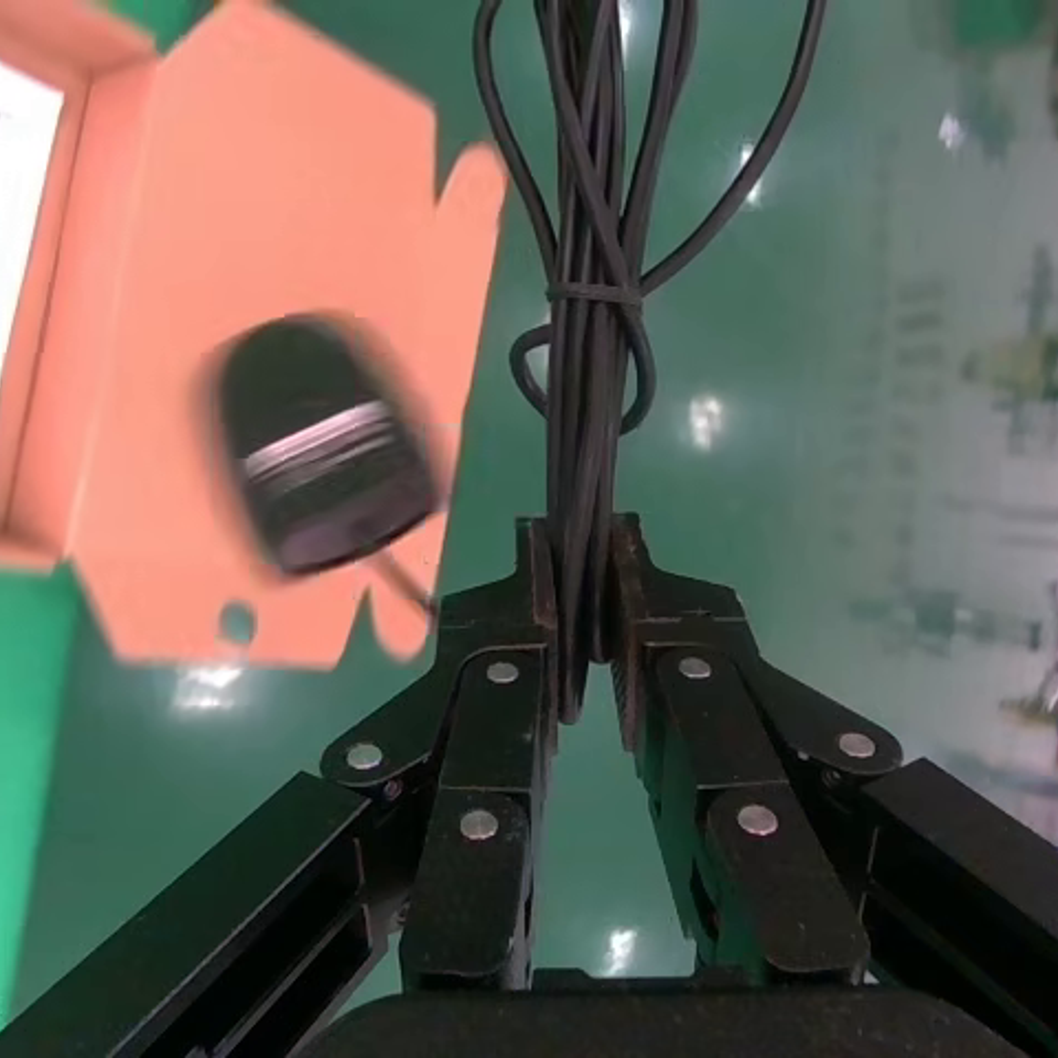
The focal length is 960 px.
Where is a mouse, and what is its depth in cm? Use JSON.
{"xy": [322, 439], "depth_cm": 51.3}
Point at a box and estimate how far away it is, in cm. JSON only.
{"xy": [243, 210], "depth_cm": 46.0}
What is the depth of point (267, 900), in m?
0.08
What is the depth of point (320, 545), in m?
0.52
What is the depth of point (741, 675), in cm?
11.4
